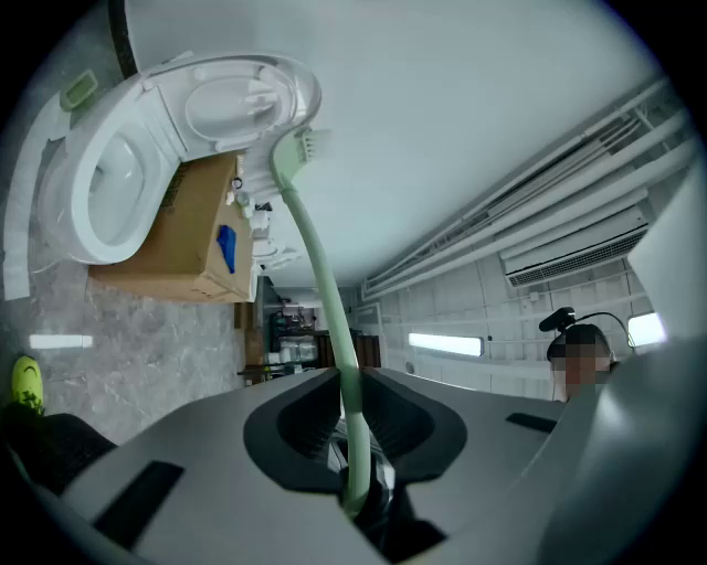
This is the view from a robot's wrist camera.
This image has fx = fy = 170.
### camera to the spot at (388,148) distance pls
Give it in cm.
about 83.7 cm

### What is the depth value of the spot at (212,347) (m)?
about 1.365 m

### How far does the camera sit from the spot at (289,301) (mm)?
about 4356 mm

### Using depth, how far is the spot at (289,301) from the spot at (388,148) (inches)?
about 166.1 in

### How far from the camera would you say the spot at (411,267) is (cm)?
about 239.2 cm

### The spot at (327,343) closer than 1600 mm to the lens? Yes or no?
no

